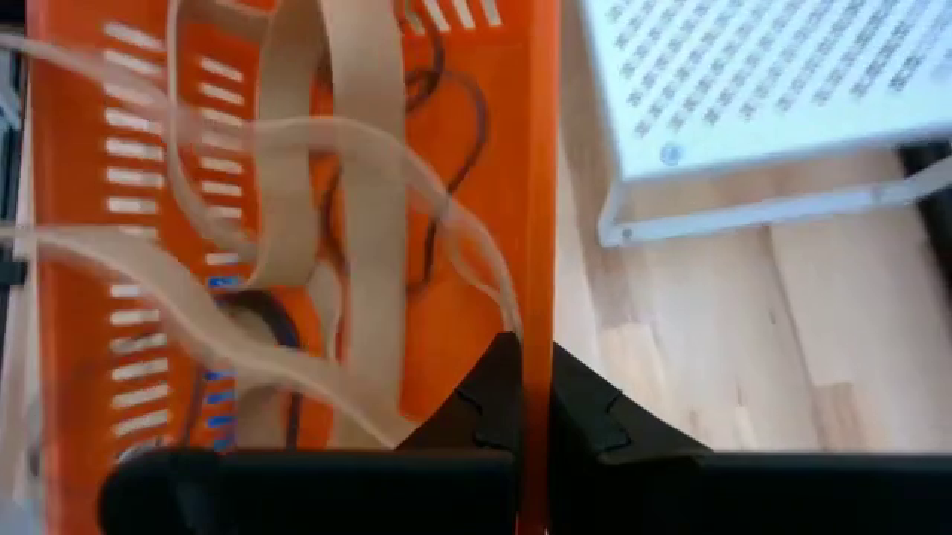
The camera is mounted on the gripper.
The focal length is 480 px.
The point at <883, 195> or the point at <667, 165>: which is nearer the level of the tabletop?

The point at <883, 195> is lower.

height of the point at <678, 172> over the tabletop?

Its height is 13.4cm.

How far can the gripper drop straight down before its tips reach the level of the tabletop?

The tips are 24.5cm up.

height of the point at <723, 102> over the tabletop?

Its height is 13.7cm.

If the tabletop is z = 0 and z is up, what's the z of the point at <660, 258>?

It's 0.0cm up.

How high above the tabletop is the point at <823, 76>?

It's 13.7cm up.

